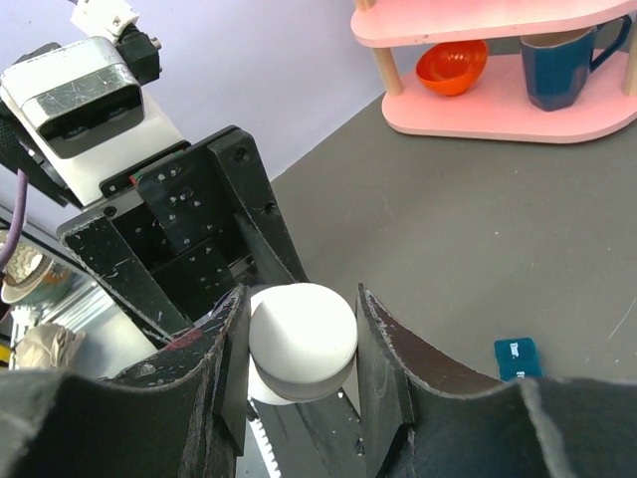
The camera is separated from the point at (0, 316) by 46 in.
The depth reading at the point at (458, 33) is 19 in.
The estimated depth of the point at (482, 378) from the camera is 3 in.
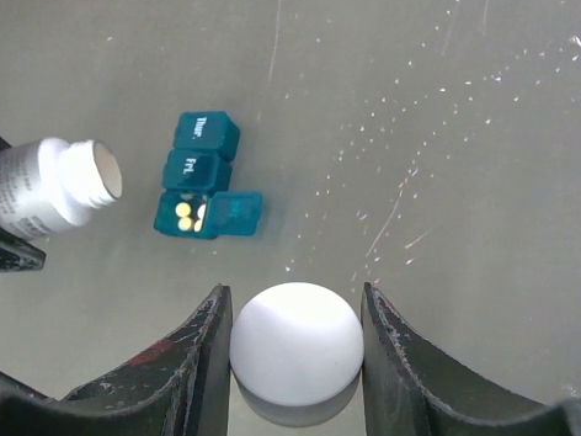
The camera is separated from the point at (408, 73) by 12 in.
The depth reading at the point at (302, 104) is 13 in.
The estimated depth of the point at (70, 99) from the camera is 17 in.
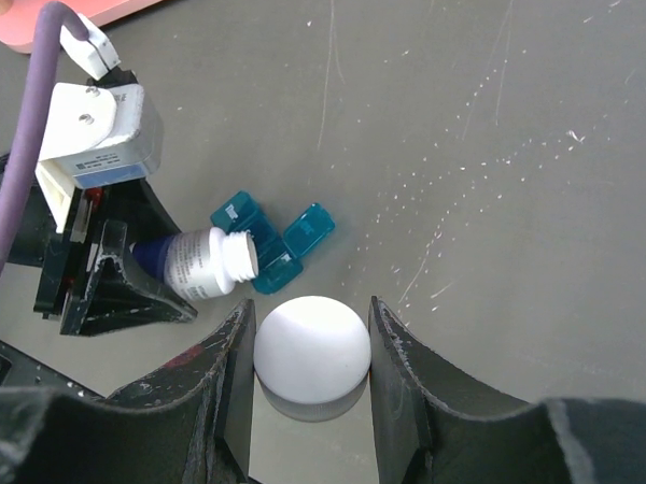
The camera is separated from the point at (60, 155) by 7 in.
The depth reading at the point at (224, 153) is 16 in.
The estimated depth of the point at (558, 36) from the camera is 13 in.
